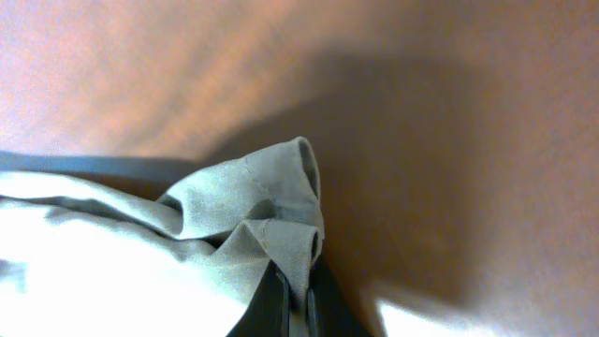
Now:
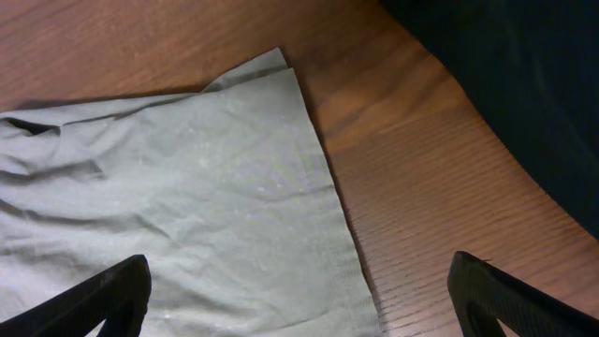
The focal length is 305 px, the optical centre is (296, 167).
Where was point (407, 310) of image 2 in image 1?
out of view
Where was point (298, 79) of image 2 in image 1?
out of view
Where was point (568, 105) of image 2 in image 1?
out of view
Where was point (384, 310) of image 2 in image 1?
out of view
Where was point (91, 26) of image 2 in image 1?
out of view
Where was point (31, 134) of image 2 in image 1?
out of view
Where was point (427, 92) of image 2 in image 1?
out of view
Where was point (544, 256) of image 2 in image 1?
out of view
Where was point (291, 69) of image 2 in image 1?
out of view
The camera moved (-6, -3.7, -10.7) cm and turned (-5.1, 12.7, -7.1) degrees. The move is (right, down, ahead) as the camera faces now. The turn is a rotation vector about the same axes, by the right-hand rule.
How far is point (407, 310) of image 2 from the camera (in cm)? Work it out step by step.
Same point in image 1: out of view, so can't triangulate
Estimated depth ≈ 22.3 cm
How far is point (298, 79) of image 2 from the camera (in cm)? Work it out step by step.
Same point in image 1: out of view, so can't triangulate
Estimated depth ≈ 22.9 cm
